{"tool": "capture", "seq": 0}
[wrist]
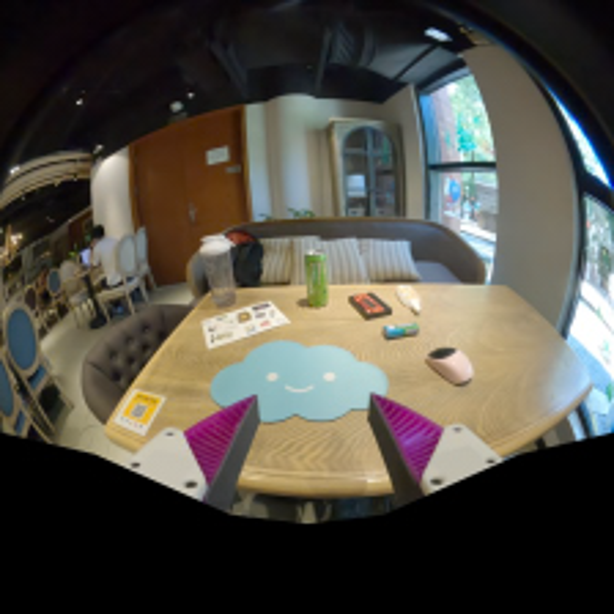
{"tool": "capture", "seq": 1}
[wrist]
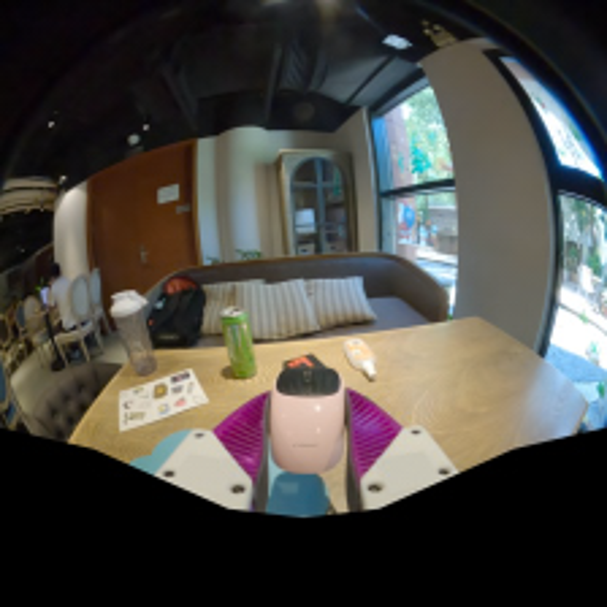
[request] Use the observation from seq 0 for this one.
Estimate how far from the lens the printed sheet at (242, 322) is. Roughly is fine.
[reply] roughly 62 centimetres
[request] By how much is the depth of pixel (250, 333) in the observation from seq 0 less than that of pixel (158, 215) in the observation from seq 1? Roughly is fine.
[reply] 196 centimetres
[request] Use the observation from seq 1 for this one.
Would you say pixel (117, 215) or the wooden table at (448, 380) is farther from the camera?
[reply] pixel (117, 215)
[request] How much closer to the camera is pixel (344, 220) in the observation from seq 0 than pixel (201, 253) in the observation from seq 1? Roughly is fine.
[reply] 111 centimetres
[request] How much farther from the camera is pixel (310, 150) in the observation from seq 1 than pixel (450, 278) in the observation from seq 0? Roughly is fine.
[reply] 102 centimetres
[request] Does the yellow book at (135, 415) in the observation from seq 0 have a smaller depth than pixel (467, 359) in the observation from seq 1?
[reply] yes
